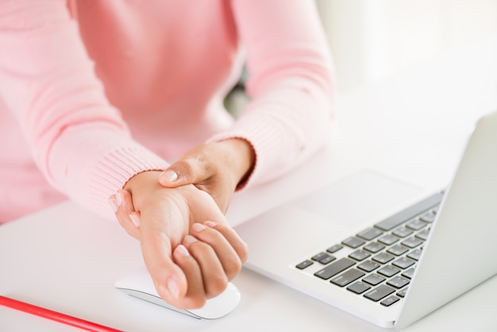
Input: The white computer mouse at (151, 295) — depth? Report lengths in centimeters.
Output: 86
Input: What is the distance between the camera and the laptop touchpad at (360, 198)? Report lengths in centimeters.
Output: 101
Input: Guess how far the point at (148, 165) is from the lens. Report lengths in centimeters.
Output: 95
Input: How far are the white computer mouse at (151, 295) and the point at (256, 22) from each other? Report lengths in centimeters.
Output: 44
